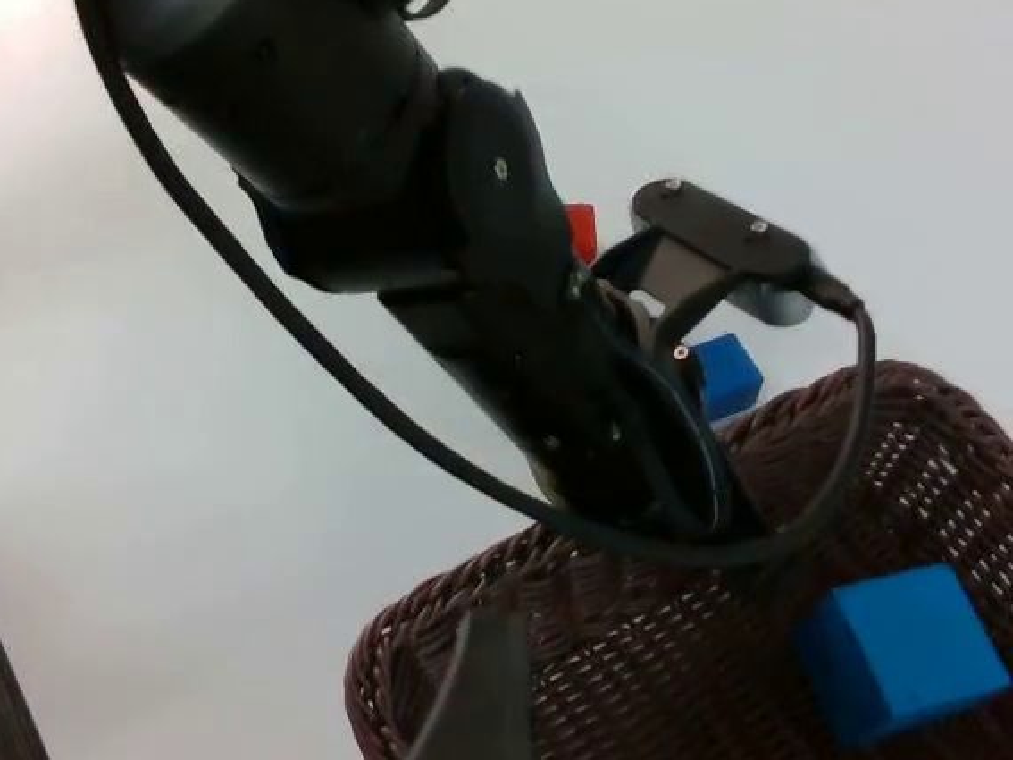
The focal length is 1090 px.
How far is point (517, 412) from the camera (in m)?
0.350
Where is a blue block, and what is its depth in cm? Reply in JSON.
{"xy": [904, 648], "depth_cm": 41.4}
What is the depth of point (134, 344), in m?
0.573
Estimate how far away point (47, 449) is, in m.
0.541
